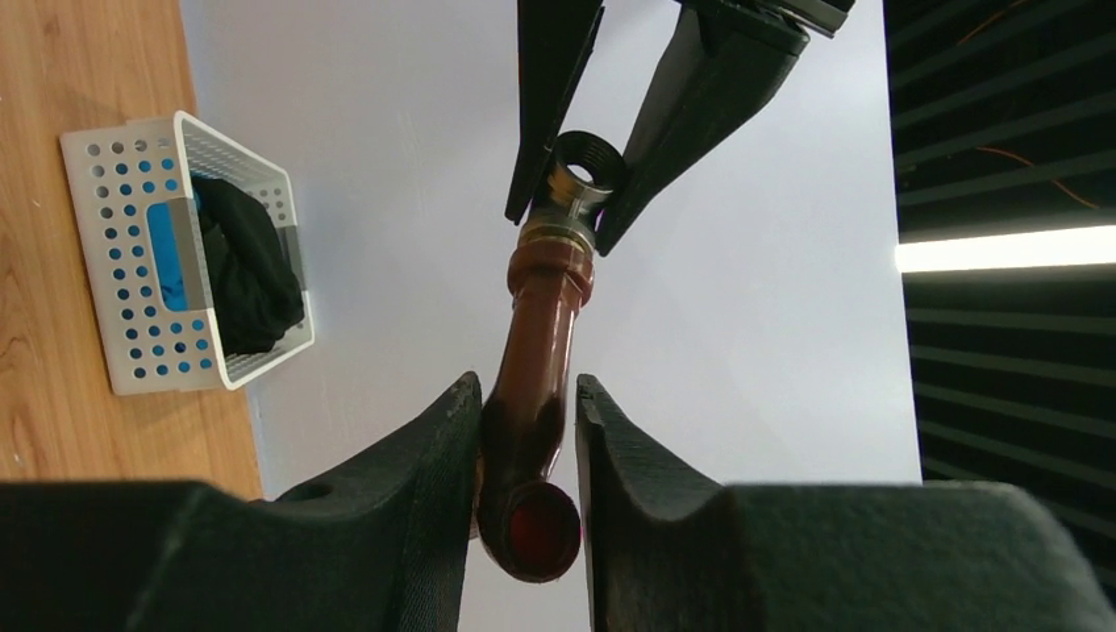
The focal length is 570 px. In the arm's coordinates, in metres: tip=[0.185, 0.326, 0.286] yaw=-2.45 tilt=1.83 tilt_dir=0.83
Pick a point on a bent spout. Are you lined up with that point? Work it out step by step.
Bent spout: pixel (540, 331)
Going straight down, the gripper lands at: (530, 386)
Offset right in the image ≈ -0.014 m
Offset up in the image ≈ -0.005 m (measured parallel to the ground, though from here the point appears above the landing spot)
Image right, in the arm's axes = (cos(yaw), sin(yaw)) = (cos(-2.45), sin(-2.45)) = (-0.770, -0.638)
Image up, in the arm's axes = (-sin(yaw), cos(yaw)) = (0.638, -0.770)
Move = offset right × image right + offset up × image up = -0.014 × (-0.770, -0.638) + (-0.005) × (0.638, -0.770) = (0.008, 0.013) m
Target = tip + move = (0.185, 0.326) + (0.008, 0.013) = (0.193, 0.339) m
Distance to move = √(0.008² + 0.013²) = 0.015 m
Lined up (within 0.02 m)? 0.015 < 0.02, so yes
